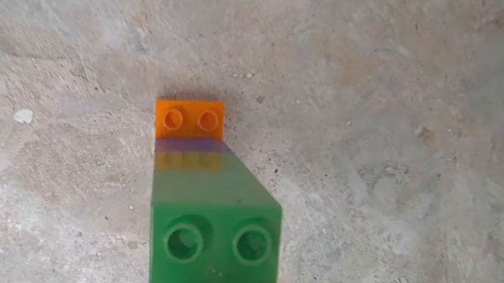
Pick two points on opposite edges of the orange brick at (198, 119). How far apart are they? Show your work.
Physical size ≈ 3.3 cm
Edges: (155, 118), (224, 120)
Size in the image = √((224 - 155)² + (120 - 118)²) = 69 px
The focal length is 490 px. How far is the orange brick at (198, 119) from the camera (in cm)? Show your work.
Depth = focal length × physical size / size in the image = 490 × 3.3 / 69 = 23.4 cm
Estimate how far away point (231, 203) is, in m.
0.12
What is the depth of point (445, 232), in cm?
26.3
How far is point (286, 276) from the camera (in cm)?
26.5
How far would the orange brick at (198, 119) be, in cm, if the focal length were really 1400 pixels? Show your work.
Depth = focal length × physical size / size in the image = 1400 × 3.3 / 69 = 67.0 cm
